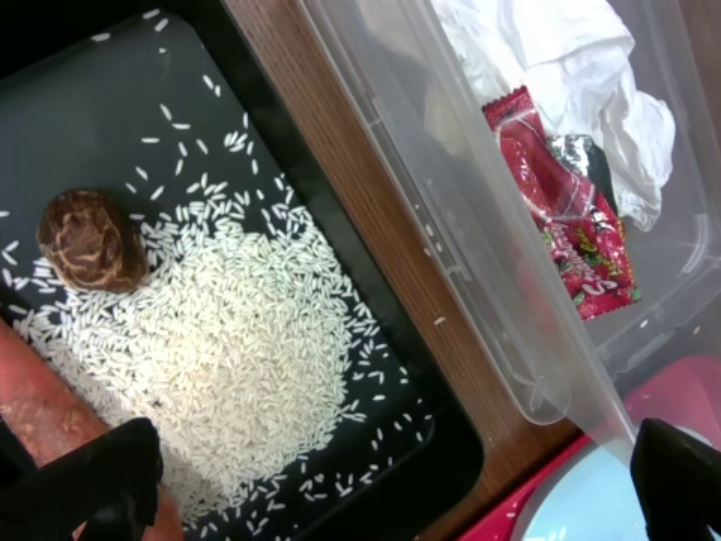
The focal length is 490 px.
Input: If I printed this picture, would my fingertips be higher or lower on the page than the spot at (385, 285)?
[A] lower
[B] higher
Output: A
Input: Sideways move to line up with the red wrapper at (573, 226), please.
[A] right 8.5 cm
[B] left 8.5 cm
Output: A
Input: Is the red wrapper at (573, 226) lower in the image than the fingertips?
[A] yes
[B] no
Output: B
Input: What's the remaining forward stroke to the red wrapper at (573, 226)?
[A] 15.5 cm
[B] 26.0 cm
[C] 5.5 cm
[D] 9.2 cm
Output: A
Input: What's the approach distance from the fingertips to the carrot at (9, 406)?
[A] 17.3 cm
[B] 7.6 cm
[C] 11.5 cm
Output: B
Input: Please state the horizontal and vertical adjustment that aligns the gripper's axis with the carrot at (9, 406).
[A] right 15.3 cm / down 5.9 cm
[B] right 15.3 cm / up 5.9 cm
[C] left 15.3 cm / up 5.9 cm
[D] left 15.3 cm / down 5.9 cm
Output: D
